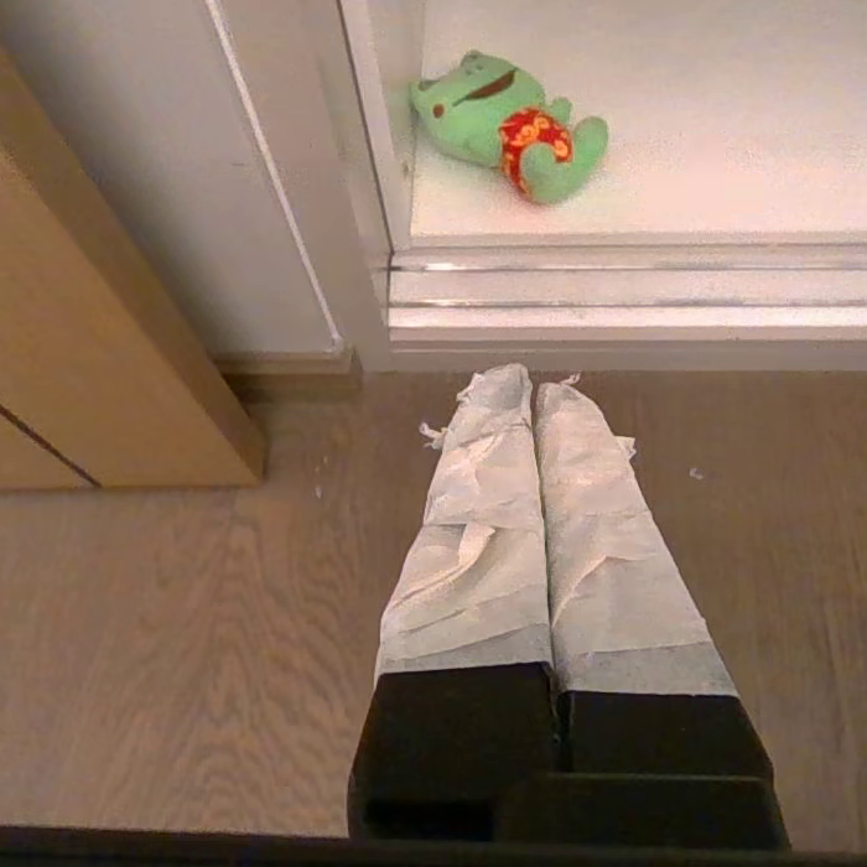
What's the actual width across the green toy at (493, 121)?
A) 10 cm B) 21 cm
A) 10 cm

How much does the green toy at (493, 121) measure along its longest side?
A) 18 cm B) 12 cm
A) 18 cm

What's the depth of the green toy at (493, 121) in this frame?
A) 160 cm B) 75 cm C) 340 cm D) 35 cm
B) 75 cm

